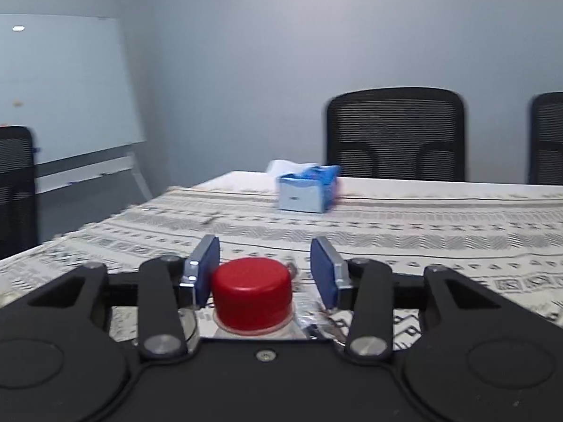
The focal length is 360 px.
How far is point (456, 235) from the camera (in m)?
0.53
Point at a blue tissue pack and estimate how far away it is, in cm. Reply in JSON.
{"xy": [308, 191], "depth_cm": 71.6}
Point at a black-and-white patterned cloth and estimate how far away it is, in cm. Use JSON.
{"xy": [515, 240], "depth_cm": 46.4}
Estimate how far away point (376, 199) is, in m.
0.76
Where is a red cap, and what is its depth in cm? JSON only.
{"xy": [251, 289], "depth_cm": 10.8}
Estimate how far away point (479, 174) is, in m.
1.44
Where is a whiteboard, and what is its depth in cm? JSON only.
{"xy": [57, 77], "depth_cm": 171.4}
